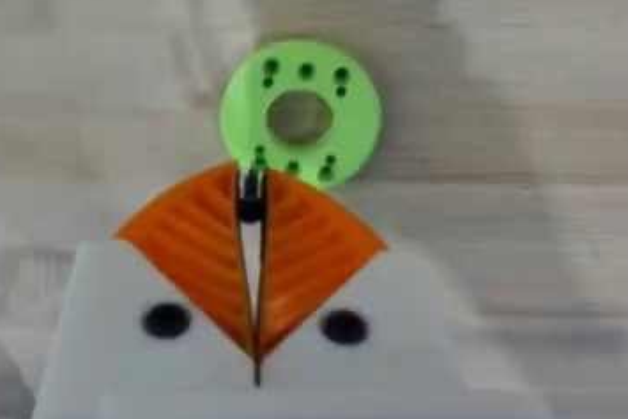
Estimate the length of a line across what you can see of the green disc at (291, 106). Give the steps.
Physical size ≈ 8.7 cm
Opposite edges: (226, 90), (379, 129)
Apparent size = √((379 − 226)² + (129 − 90)²) = 158 px
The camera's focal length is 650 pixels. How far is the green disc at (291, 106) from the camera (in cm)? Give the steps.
Depth = focal length × physical size / apparent size = 650 × 8.7 / 158 = 35.8 cm
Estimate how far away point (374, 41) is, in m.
0.360
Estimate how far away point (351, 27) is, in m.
0.358
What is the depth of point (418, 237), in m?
0.396
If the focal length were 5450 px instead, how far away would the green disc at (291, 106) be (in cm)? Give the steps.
Depth = focal length × physical size / apparent size = 5450 × 8.7 / 158 = 300.1 cm
